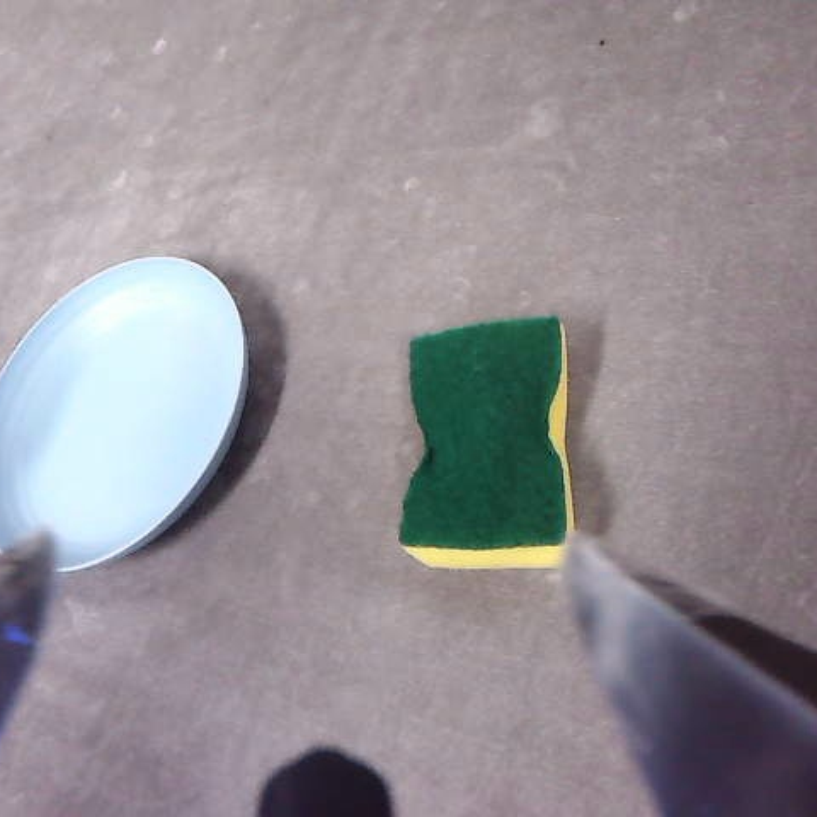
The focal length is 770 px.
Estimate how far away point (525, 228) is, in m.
0.388
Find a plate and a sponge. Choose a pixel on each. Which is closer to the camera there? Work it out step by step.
Plate: pixel (113, 409), depth ≈ 47.3 cm
Sponge: pixel (487, 502), depth ≈ 30.3 cm
Compare the depths: 30.3 < 47.3
Answer: sponge
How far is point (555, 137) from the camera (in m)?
0.403
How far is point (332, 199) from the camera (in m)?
0.465
